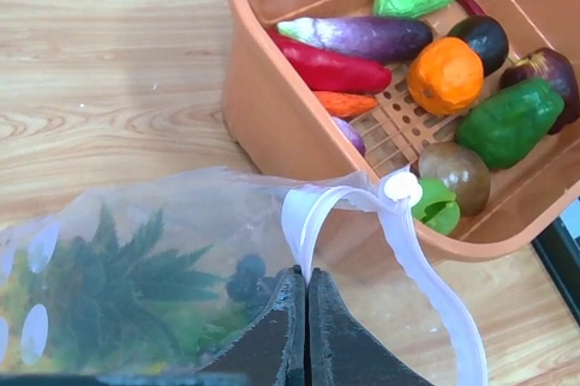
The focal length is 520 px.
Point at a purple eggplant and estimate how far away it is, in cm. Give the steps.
Location: (383, 38)
Endpoints: (353, 55), (355, 17)
Size in pixels = √((355 - 353)² + (55 - 17)²) = 38 px
True size ≈ 3.7 cm
Depth = focal length × true size / size in pixels = 520 × 3.7 / 38 = 50.6 cm
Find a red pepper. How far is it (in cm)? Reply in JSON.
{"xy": [334, 72], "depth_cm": 45.7}
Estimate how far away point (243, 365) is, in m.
0.08
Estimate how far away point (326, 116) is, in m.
0.30
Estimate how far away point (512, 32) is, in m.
0.58
